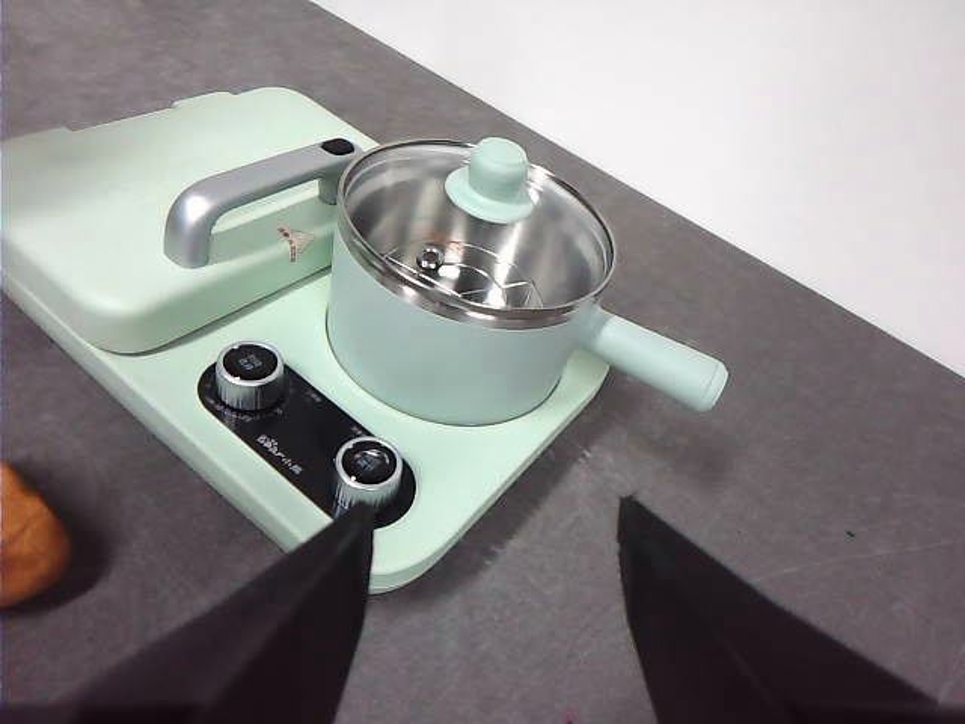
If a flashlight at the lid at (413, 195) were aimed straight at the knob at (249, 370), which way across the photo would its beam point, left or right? left
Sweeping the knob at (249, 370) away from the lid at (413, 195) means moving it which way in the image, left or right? left
